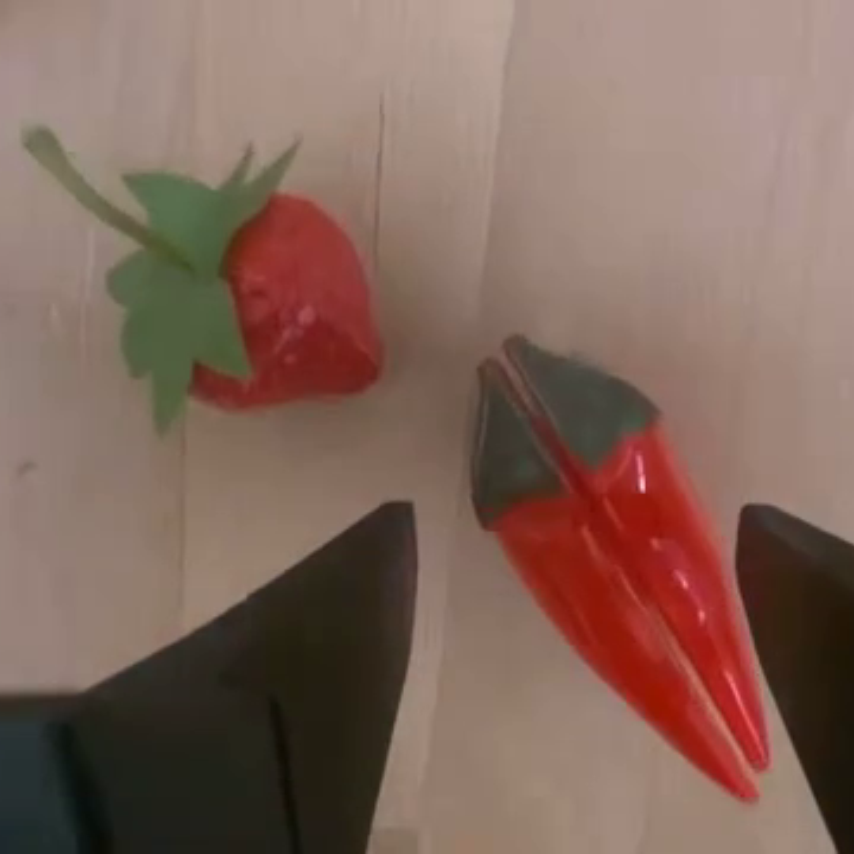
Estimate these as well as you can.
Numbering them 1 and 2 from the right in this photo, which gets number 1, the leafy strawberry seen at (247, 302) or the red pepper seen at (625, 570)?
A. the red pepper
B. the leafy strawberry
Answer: A
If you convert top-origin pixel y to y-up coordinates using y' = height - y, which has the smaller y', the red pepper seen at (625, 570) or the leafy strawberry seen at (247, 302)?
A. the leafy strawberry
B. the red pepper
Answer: B
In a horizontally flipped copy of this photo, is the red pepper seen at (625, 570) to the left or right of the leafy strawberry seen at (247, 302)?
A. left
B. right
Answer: A
